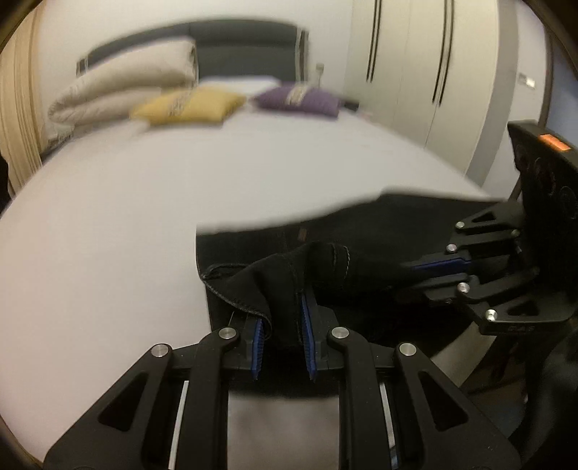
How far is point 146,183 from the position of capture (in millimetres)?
406

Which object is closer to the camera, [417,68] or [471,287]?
[471,287]

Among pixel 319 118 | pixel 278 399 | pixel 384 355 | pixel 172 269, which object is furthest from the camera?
pixel 319 118

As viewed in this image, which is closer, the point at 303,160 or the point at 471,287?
the point at 471,287

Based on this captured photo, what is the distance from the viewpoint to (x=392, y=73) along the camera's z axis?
140.8 cm

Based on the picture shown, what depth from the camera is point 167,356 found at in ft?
0.20

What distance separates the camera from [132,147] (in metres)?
0.57

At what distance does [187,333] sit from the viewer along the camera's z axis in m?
0.20

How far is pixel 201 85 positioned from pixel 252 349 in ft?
5.49

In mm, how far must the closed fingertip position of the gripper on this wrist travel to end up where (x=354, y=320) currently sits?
77

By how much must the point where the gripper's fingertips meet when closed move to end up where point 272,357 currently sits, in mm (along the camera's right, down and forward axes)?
(-12, 70, 43)

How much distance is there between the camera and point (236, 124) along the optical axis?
717 millimetres

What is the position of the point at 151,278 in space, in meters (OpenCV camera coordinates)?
(-0.171, 0.055, 0.244)

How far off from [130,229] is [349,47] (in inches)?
100.73

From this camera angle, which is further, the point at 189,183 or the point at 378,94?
the point at 378,94

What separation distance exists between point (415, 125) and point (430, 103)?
239 mm

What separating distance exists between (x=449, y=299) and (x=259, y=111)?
0.99 meters

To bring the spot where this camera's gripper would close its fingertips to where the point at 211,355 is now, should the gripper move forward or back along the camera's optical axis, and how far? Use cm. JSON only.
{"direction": "back", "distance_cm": 6.3}

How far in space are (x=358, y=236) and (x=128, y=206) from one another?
0.40 meters

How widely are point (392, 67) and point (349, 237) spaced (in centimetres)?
200.0

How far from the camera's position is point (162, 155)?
1.671ft

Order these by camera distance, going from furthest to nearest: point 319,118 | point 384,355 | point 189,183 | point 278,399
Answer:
point 319,118 → point 189,183 → point 278,399 → point 384,355

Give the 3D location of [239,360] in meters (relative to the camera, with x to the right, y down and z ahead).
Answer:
(-0.017, 0.046, 0.072)

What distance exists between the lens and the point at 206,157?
0.50 meters

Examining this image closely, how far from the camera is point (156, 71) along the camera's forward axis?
0.80 m

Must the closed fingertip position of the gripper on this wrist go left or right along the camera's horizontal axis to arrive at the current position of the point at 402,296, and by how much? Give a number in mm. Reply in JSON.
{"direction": "right", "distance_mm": 82}

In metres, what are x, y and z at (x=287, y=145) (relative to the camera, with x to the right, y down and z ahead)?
(0.002, -0.245, 0.580)
